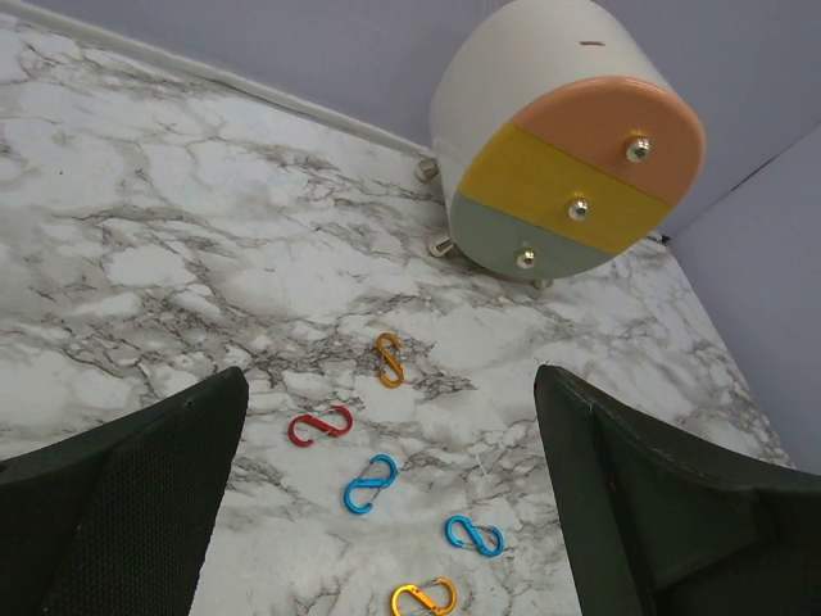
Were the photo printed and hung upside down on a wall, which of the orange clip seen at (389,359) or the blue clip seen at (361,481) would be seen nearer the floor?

the orange clip

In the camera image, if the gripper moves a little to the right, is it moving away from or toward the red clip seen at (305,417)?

away from

